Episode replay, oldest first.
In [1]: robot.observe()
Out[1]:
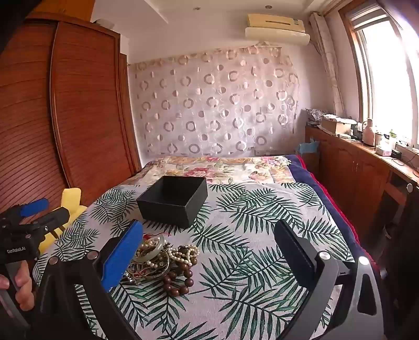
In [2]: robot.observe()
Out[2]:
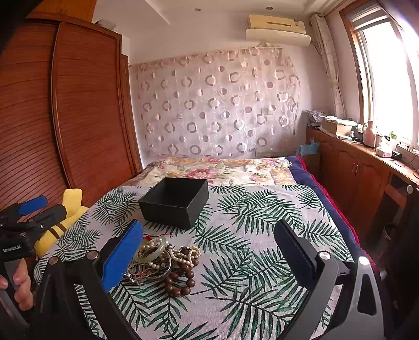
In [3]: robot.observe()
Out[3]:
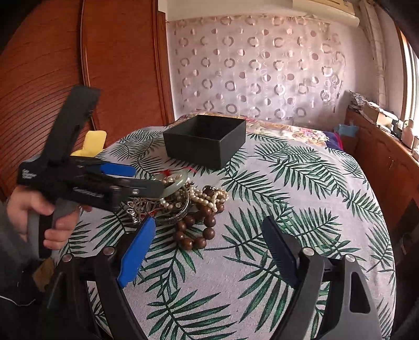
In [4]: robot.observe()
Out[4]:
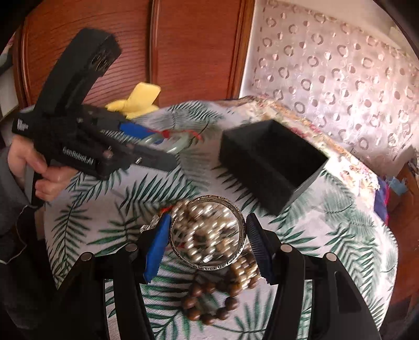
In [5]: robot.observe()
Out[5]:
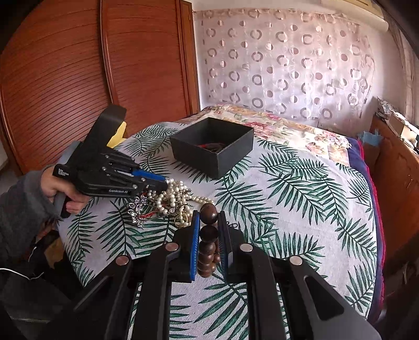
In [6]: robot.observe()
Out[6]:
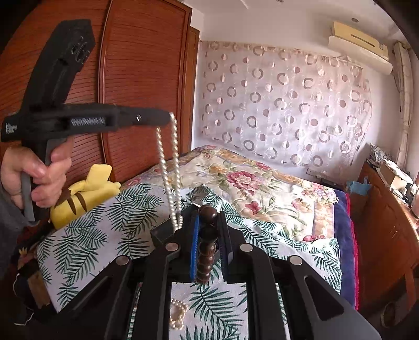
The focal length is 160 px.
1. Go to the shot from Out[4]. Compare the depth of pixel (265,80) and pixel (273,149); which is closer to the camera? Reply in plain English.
In the comparison between pixel (265,80) and pixel (273,149), the closer to the camera is pixel (273,149).
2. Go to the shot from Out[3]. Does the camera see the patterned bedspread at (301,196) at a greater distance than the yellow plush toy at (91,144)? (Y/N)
N
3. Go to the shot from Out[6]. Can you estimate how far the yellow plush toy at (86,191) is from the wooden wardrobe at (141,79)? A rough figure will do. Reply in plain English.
The Euclidean distance from the wooden wardrobe at (141,79) to the yellow plush toy at (86,191) measures 0.8 meters.
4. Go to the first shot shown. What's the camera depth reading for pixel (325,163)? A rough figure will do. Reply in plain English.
Along the camera's viewing axis, pixel (325,163) is 1.5 meters out.
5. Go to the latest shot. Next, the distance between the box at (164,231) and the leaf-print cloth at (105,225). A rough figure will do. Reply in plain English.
The distance of the box at (164,231) from the leaf-print cloth at (105,225) is about 0.2 meters.
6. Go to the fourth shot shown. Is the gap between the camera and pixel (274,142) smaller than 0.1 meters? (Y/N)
N
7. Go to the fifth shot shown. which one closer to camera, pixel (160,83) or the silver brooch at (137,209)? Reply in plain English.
Between the silver brooch at (137,209) and pixel (160,83), the nearer to the camera turns out to be the silver brooch at (137,209).
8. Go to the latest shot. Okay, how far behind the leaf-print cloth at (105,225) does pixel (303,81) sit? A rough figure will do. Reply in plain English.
Pixel (303,81) is farther from the camera than the leaf-print cloth at (105,225) by 1.0 meters.
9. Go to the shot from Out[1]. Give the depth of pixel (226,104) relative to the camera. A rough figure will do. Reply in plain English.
The scene depth at pixel (226,104) is 2.0 meters.
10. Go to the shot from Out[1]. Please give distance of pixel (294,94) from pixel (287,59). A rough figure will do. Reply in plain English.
The actual distance between pixel (294,94) and pixel (287,59) is close to 0.5 meters.
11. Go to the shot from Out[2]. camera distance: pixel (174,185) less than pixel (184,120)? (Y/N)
Y
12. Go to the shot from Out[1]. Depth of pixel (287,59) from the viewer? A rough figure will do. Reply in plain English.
Looking through the camera, pixel (287,59) is about 1.5 meters away.
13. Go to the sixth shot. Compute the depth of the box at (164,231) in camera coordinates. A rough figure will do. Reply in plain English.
The box at (164,231) sits 0.3 meters from the camera.
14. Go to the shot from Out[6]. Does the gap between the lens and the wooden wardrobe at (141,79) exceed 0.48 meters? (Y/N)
Y
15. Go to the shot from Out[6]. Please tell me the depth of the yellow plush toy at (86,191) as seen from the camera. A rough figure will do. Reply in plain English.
The yellow plush toy at (86,191) appears at a camera distance of 0.6 meters.
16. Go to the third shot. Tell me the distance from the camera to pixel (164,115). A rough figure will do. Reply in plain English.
Along the camera's viewing axis, pixel (164,115) is 1.4 meters out.
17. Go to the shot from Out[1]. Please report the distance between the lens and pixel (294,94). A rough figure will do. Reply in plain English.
Pixel (294,94) has a depth from the camera of 1.7 meters.
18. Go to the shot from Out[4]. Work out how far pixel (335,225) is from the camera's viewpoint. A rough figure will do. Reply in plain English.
Measured from the camera, pixel (335,225) is 0.2 meters away.
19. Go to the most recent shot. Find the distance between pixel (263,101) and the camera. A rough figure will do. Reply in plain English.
The z-distance from the camera to pixel (263,101) is 1.8 meters.
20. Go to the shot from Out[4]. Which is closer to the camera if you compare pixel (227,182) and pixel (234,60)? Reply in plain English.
Between pixel (227,182) and pixel (234,60), the one that comes first in depth is pixel (227,182).
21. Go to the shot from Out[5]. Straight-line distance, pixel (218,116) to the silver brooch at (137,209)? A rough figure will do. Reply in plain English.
Pixel (218,116) and the silver brooch at (137,209) sit about 1.2 meters from each other.
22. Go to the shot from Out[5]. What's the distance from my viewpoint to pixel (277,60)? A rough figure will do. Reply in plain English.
Pixel (277,60) lies at roughly 1.4 meters from the camera.
